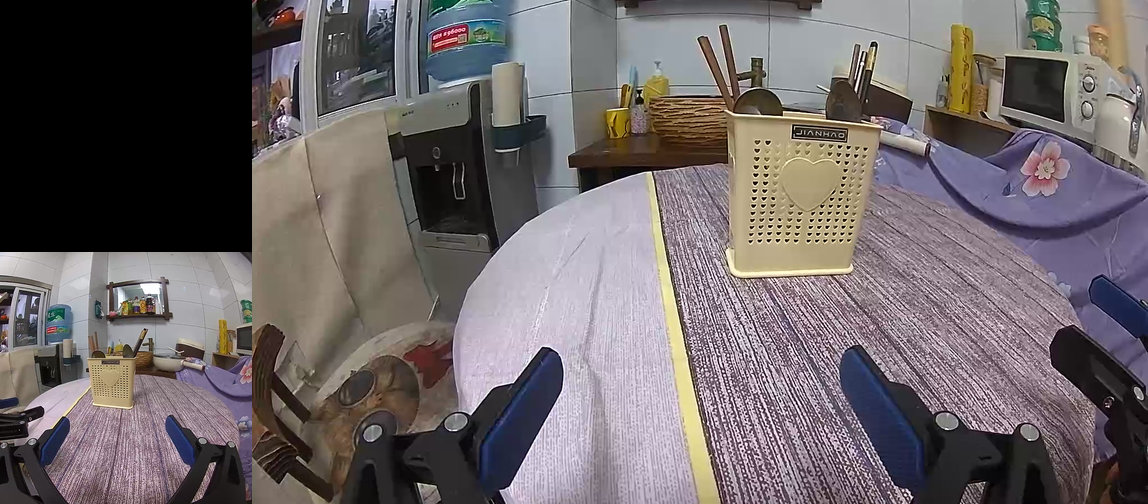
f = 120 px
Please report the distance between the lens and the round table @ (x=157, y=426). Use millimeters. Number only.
268
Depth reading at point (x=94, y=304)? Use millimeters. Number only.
1063
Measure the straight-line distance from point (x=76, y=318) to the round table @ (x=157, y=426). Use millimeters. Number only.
1229
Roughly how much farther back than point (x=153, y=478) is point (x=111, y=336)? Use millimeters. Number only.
1287
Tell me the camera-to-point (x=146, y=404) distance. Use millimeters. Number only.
386
